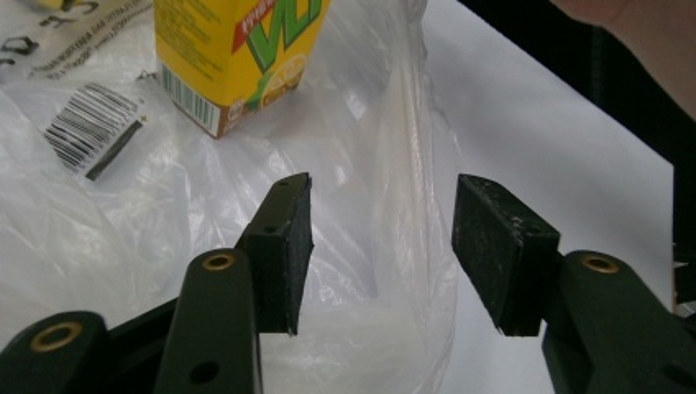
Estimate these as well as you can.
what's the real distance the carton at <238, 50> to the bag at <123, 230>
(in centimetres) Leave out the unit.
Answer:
8.4
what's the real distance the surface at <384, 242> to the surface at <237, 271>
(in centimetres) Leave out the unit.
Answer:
12.0
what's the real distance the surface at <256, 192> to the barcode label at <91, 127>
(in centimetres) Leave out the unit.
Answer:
7.3
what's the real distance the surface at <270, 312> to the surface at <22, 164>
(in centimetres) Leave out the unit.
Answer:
12.9
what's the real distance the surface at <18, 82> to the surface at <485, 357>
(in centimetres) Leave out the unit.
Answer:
24.4
